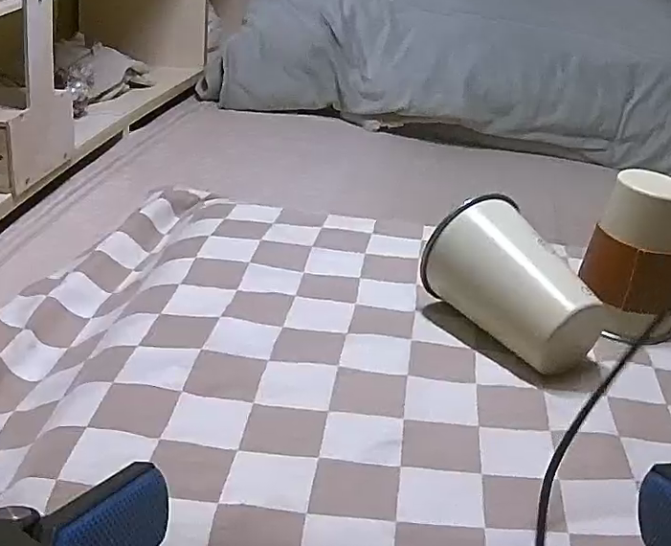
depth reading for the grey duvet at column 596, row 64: 1083 millimetres
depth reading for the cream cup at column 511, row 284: 420 millimetres
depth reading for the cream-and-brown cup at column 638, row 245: 443 millimetres
